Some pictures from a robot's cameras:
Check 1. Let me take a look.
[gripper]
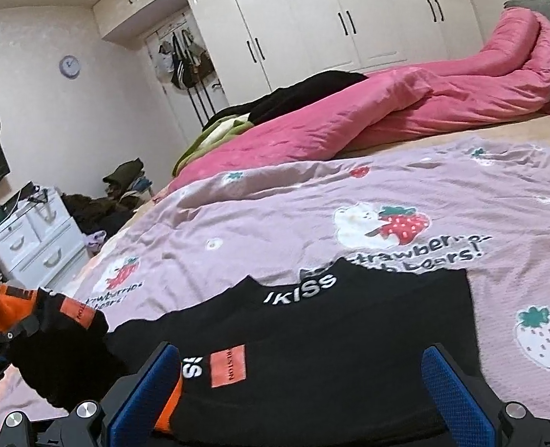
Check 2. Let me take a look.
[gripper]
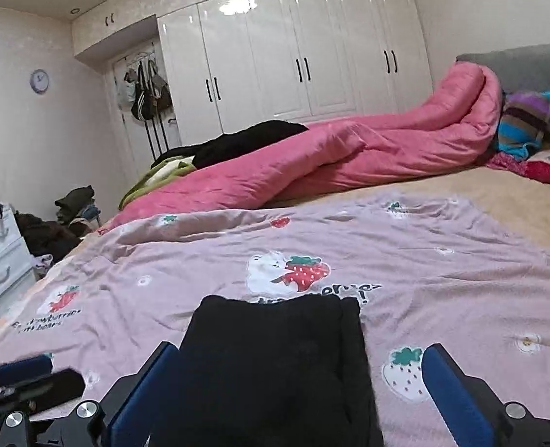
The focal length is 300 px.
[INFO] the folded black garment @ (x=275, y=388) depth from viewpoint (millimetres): 215
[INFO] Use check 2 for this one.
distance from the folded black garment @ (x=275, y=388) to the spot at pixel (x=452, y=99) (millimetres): 1383
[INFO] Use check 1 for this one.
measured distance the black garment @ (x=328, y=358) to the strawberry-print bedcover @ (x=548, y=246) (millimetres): 290
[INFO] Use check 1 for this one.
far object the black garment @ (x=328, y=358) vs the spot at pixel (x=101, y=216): spot at pixel (x=101, y=216)
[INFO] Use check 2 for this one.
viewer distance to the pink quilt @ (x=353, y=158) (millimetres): 986
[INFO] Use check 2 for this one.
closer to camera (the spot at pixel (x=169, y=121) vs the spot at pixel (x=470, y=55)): spot at pixel (x=470, y=55)
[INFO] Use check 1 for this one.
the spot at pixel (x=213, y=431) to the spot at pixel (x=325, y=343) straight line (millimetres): 137
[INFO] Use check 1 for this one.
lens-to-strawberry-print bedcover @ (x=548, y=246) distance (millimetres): 241
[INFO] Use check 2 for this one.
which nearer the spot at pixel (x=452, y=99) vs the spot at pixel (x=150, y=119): spot at pixel (x=452, y=99)
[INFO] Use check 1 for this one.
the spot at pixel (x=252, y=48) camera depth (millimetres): 2292
